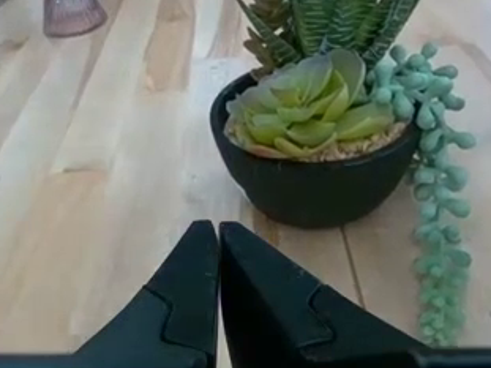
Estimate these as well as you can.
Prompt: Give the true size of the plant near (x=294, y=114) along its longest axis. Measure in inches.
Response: 2.4 in.

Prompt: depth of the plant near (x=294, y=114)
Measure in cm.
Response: 22.1 cm.

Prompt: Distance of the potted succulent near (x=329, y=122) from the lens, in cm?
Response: 22.0 cm.

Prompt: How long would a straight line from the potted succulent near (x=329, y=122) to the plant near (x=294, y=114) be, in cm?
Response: 1.5 cm.

